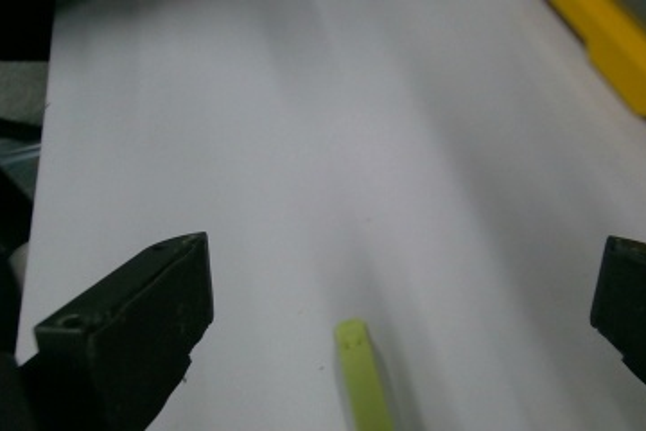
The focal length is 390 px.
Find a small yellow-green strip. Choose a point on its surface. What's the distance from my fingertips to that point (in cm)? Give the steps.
Where the fingertips would meet: at (392, 238), depth: about 11.2 cm
Small yellow-green strip: at (365, 378), depth: about 15.4 cm
Ahead = object depth - fingertip depth = 15.4 - 11.2 = 4.2 cm
Right of the fingertips: about -0.8 cm
Down from the fingertips: about 5.8 cm
Distance = sqrt(ahead^2 + right^2 + down^2) = sqrt(4.2^2 + (-0.8)^2 + 5.8^2) = 7.2 cm
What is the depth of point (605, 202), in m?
0.192
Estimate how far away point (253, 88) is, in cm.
24.7
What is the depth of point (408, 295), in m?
0.177
